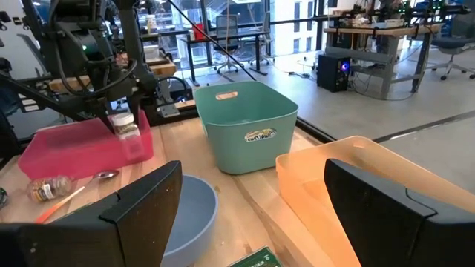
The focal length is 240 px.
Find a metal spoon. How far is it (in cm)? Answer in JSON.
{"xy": [106, 174], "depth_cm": 50.0}
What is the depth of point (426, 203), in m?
0.066
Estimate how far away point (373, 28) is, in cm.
307.8
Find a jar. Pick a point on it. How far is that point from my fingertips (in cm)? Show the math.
Where the fingertips would meet: at (259, 173), depth ≈ 10.9 cm
Jar: at (48, 188), depth ≈ 44.9 cm
Forward = object depth - fingertip depth = 44.9 - 10.9 = 34.0 cm
Right of the fingertips ≈ -36.2 cm
Down from the fingertips ≈ 8.8 cm
Total distance = √(forward² + right² + down²) = √(34.0² + (-36.2)² + 8.8²) = 50.4 cm
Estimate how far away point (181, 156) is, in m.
0.567
